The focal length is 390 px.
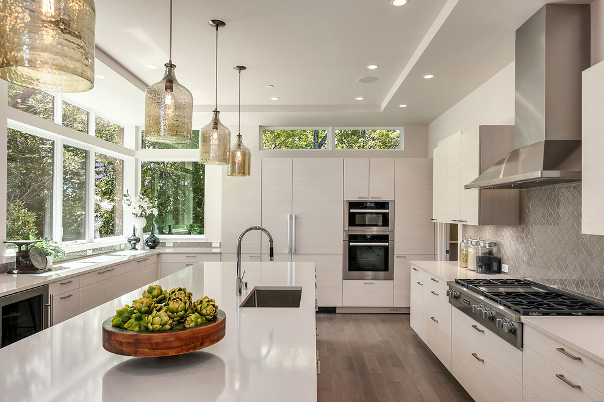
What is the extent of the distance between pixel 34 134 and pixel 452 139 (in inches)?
161

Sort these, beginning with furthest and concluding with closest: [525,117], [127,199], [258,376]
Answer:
[127,199], [525,117], [258,376]

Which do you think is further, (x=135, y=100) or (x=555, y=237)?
(x=135, y=100)

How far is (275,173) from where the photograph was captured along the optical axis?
532 cm

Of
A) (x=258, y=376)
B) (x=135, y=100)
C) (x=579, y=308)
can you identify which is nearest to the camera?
(x=258, y=376)

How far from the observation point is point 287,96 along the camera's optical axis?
185 inches

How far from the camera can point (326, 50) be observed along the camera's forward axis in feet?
11.1

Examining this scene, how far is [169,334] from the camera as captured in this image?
1.24 meters

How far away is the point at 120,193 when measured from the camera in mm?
5785

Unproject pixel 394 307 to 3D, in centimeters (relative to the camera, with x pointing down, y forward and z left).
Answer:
(141, 521, -122)

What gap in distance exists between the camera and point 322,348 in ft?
12.8

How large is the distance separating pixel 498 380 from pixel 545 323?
0.57 meters

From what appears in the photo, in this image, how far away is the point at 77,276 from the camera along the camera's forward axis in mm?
3457

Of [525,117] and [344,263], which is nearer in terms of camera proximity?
[525,117]

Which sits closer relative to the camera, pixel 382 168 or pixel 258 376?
pixel 258 376

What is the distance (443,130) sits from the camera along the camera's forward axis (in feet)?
16.5

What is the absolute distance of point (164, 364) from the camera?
1281mm

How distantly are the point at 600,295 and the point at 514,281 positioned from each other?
0.70m

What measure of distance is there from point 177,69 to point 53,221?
2166 millimetres

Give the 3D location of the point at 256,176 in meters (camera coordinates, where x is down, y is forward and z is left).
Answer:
(-0.33, 5.32, 0.61)

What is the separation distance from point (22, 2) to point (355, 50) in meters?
2.78

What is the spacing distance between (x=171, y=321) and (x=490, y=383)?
2014 millimetres

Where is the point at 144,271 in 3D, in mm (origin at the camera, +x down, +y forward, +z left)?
(873, 4836, 1937)
